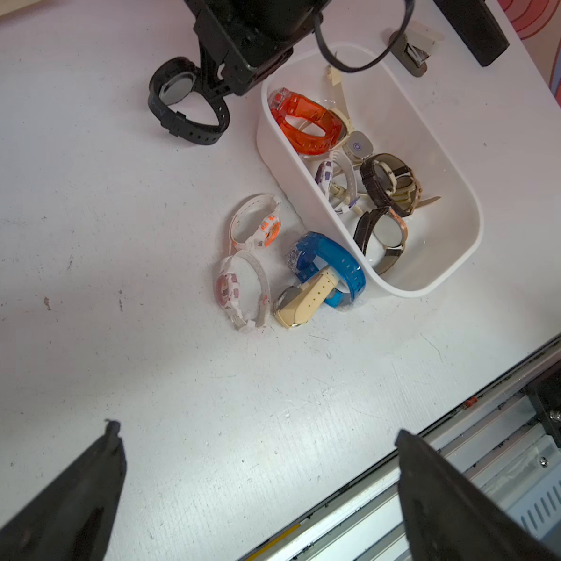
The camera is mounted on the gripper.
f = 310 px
**camera fixed. does the black watch near 176,78 move left or right to get centred horizontally?
A: left
B: right**
B

**Which is closer to the fingertips of the gripper in this image, the white storage box near 447,223 or the blue watch near 316,246?
A: the white storage box
B: the blue watch**
B

**To put the white storage box near 447,223 at the black watch near 176,78, which way in the frame must it move? Choose up or down.
A: up
B: down**
A

**Along the gripper's pointing axis, does a displacement of 40 cm leave the fingertips short of the plane level with the black watch near 176,78?
A: Yes
B: No**
B

